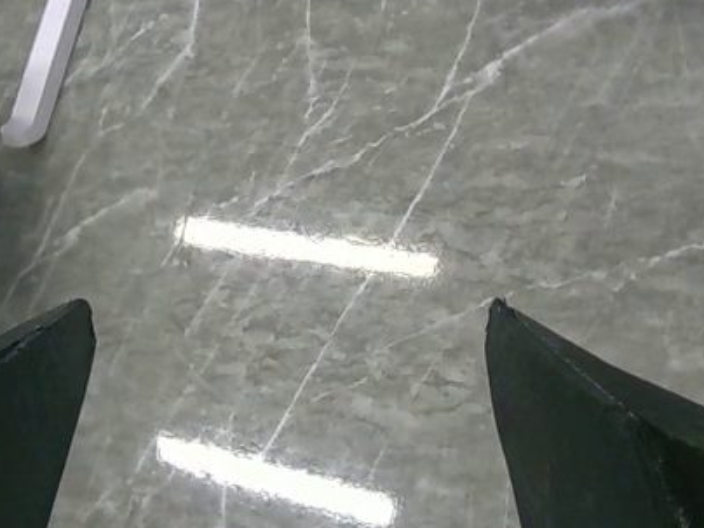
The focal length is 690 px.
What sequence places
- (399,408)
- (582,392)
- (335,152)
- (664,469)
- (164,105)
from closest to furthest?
(664,469), (582,392), (399,408), (335,152), (164,105)

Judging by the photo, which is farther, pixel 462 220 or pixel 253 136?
pixel 253 136

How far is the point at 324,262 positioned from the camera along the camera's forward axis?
0.528 metres

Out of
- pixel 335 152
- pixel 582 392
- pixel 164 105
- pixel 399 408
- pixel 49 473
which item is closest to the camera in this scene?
pixel 582 392

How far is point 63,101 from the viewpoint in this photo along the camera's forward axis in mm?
624

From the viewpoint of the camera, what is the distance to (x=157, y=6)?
60.8 cm

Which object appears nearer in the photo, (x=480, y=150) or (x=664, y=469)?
(x=664, y=469)

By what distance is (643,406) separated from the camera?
0.092 metres

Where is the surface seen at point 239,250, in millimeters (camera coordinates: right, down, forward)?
(-91, -11, 550)

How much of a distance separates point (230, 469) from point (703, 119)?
419 millimetres

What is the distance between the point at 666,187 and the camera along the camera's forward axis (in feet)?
1.529

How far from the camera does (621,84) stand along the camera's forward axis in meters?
0.483

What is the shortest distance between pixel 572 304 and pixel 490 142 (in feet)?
0.423

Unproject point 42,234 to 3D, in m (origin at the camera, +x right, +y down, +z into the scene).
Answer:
(-0.284, -0.027, 0.610)

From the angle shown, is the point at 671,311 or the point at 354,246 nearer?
the point at 671,311

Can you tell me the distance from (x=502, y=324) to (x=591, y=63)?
0.410 meters

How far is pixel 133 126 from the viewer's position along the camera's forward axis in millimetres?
597

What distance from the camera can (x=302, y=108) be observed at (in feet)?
1.809

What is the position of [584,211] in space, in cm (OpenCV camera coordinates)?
(15.9, -3.6, 47.9)

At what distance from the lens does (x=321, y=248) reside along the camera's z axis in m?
0.530

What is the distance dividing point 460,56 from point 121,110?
305 millimetres

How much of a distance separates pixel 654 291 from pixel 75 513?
477mm

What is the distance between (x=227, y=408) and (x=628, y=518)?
1.560 ft
